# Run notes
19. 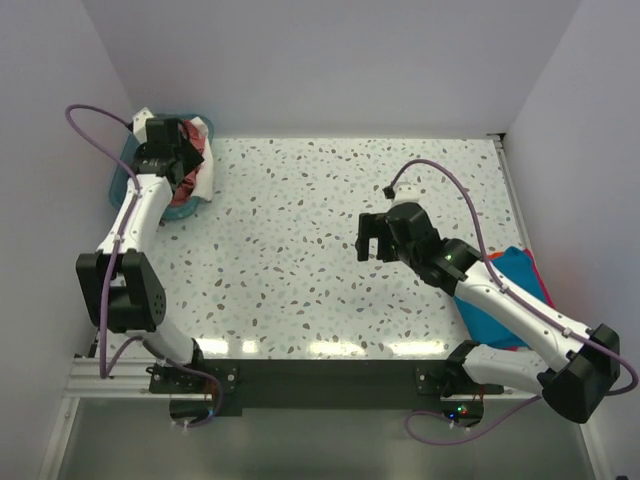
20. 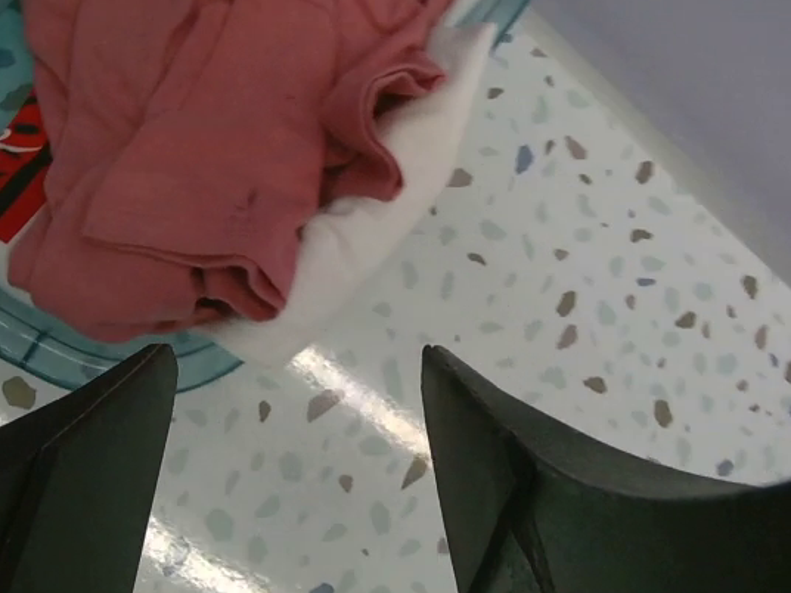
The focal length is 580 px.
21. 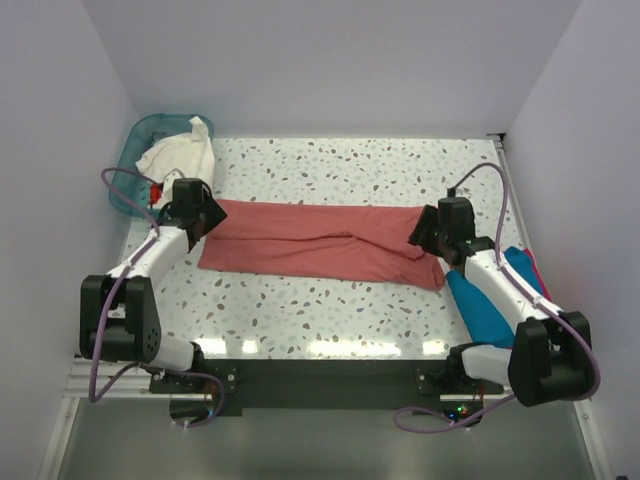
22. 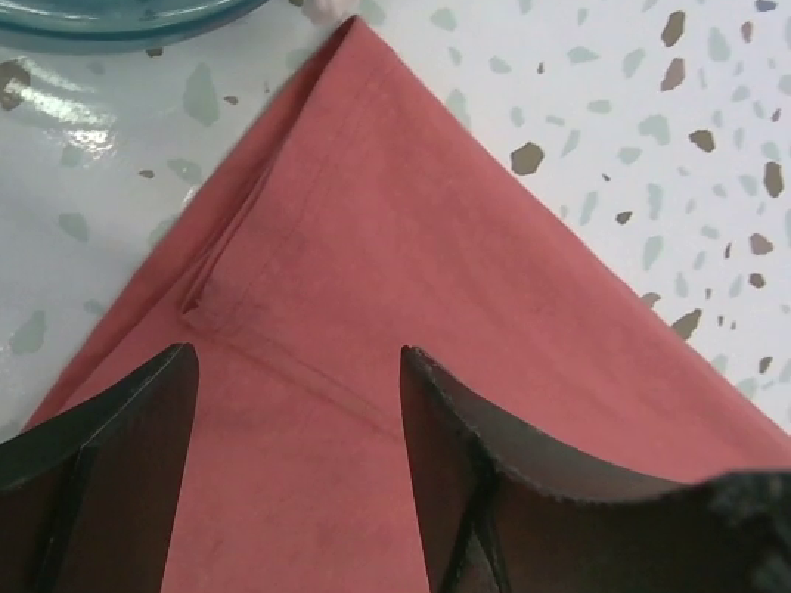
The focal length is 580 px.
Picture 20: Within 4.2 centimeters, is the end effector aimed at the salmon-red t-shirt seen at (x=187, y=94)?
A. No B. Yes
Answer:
A. No
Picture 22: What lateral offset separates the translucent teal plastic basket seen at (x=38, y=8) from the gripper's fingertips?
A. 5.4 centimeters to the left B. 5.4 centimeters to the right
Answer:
A. 5.4 centimeters to the left
